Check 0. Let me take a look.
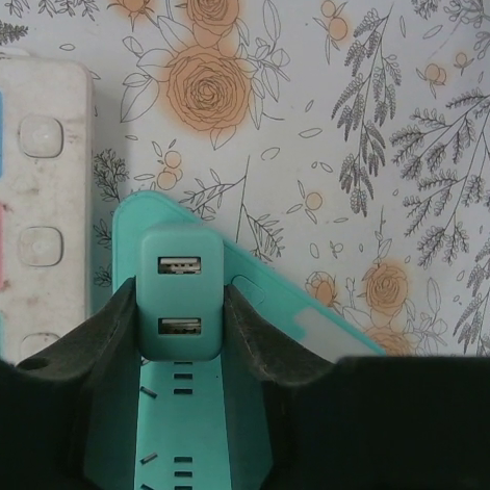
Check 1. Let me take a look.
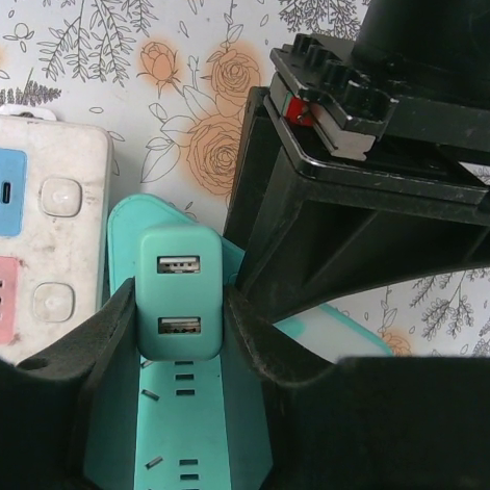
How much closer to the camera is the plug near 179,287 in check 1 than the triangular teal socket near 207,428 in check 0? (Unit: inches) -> 1.8 in
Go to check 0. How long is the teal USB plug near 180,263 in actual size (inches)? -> 1.6 in
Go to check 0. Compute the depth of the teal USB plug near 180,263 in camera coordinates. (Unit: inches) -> 4.7 in
